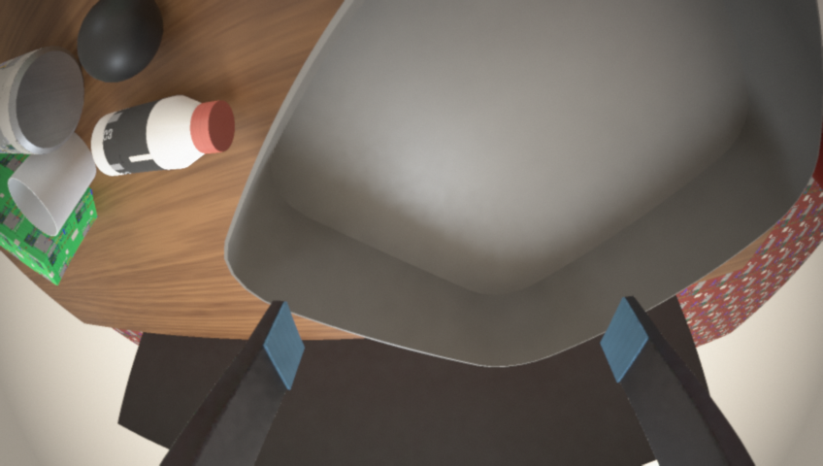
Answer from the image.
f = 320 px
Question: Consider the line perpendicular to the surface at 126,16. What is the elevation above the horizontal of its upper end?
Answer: 27 deg

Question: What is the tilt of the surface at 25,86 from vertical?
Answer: 0 deg

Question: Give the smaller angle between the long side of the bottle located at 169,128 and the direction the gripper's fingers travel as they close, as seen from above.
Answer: 4 deg

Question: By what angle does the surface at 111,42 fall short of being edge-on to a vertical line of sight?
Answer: 54 deg

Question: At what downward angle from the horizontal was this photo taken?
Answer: 41 deg

